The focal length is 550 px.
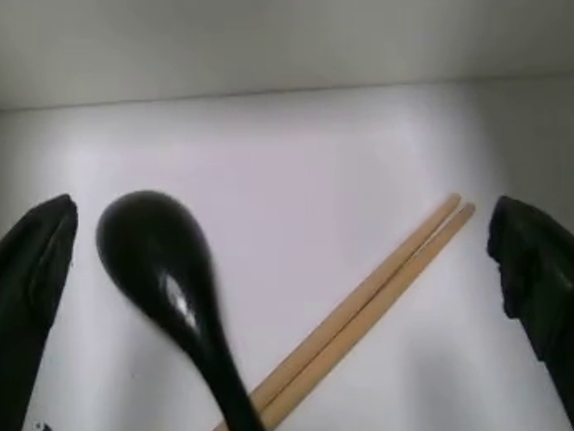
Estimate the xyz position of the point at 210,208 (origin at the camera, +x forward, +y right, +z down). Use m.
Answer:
(0.219, -0.032, -0.002)

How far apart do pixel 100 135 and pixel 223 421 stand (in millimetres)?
127

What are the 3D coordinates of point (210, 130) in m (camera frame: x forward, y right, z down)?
(0.232, -0.034, -0.036)

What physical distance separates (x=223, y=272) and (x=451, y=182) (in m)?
0.11

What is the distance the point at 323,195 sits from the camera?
0.23 meters

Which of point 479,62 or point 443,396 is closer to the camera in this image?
point 443,396

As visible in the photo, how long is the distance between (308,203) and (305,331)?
0.05m

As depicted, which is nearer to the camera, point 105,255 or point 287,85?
point 105,255

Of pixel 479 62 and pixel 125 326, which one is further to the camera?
pixel 479 62

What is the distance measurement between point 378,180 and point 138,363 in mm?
123

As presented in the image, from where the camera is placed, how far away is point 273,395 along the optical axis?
7.59 inches

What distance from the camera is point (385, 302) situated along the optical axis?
0.695ft

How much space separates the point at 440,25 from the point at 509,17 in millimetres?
30

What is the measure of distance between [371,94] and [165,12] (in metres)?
0.10

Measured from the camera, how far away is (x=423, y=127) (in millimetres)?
247

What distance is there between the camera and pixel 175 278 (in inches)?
7.25

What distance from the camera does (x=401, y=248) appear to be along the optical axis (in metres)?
0.22

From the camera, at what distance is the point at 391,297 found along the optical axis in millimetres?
213

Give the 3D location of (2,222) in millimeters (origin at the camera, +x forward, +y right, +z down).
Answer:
(206, -113, 3)

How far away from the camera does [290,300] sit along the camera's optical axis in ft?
0.68

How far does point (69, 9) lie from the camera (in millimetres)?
179
